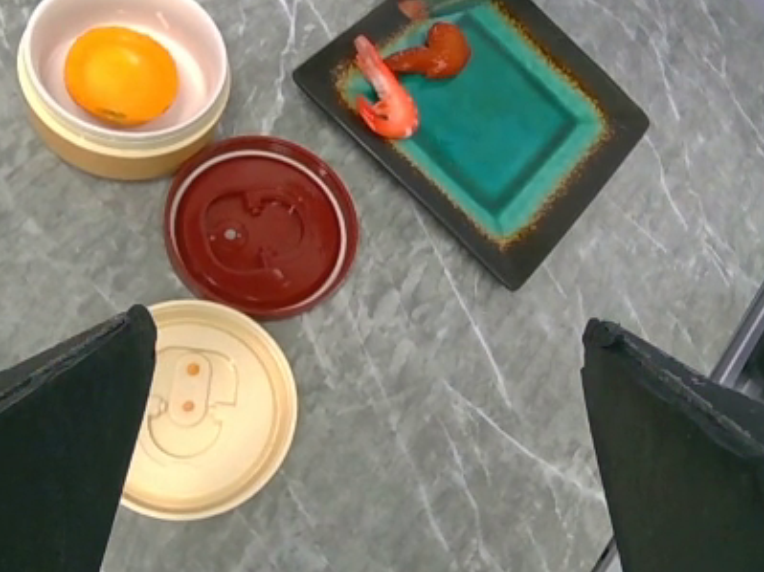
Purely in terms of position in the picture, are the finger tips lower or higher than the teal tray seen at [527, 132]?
In the picture, the finger tips appear lower than the teal tray seen at [527, 132].
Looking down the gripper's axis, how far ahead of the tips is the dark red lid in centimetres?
The along-axis distance from the fingertips to the dark red lid works out to 22.7 centimeters.
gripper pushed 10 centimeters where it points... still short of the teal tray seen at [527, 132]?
Yes.
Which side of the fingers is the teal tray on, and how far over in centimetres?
The arm's lateral step to align the jaws with the teal tray is 10.0 centimeters to the right.
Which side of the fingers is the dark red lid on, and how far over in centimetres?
For the fingers to line up with the dark red lid, the hand should shift 8.2 centimeters to the left.
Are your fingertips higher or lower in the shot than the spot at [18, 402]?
The fingertips are higher in the shot.
